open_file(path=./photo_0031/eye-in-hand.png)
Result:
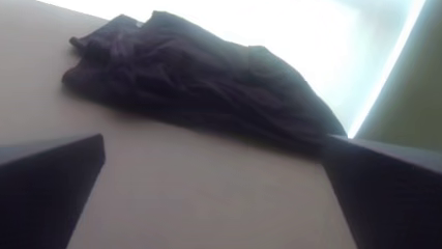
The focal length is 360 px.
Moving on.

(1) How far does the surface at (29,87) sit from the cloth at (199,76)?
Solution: ~0.187 meters.
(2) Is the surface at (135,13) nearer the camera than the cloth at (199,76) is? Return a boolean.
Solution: False
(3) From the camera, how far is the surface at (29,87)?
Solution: ~0.313 meters.
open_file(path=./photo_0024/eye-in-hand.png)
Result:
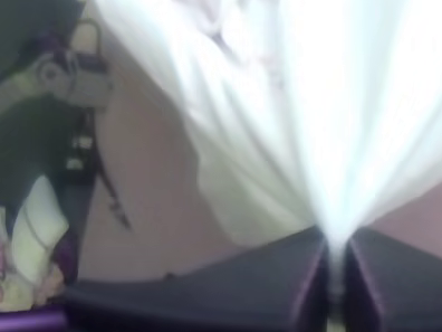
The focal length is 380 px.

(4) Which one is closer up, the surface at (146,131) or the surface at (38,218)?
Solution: The surface at (146,131).
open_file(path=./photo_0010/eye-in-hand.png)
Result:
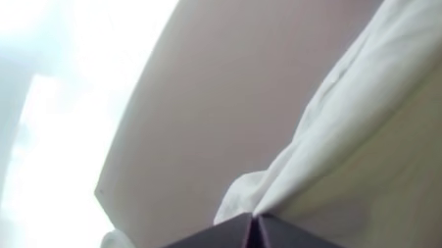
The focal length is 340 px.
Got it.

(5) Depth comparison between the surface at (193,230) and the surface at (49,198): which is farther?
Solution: The surface at (49,198).
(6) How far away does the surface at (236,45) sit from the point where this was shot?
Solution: ~0.427 meters.
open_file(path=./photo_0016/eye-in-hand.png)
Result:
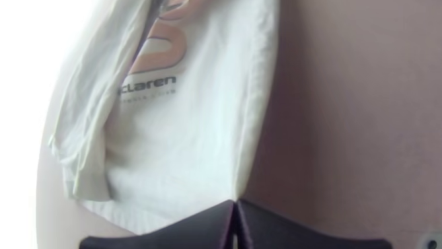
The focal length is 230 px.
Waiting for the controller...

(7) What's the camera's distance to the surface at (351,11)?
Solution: ~0.151 meters.
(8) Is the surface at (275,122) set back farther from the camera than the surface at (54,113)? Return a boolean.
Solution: False
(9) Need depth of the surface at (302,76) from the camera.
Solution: ~0.159 meters.
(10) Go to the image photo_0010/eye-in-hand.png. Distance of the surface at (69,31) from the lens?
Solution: ~0.595 meters.
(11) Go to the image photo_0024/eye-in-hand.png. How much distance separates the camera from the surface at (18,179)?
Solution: ~2.169 meters.
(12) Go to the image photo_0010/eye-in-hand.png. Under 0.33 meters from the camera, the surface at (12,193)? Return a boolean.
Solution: False
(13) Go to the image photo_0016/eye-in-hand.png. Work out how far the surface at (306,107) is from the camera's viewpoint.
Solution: ~0.152 meters.
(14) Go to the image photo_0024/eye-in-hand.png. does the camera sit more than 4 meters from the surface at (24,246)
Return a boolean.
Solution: False
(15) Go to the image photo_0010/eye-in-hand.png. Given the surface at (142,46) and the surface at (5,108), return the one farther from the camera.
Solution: The surface at (142,46).
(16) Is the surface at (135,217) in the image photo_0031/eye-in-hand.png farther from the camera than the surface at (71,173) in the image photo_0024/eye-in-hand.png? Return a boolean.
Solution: False
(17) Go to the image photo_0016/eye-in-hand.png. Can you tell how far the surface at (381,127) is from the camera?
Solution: ~0.124 meters.
